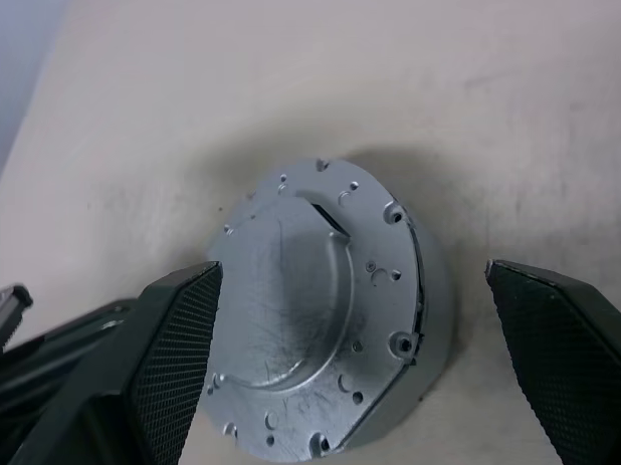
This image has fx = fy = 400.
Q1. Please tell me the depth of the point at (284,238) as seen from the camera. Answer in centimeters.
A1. 12.5 centimeters

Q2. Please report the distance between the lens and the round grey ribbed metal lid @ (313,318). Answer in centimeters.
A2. 11.2 centimeters

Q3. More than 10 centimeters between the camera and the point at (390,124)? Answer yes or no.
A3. Yes

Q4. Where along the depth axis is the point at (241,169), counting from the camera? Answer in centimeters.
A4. 20.8 centimeters

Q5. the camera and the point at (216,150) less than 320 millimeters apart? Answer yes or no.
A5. Yes

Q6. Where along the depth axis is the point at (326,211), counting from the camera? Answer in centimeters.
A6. 12.6 centimeters

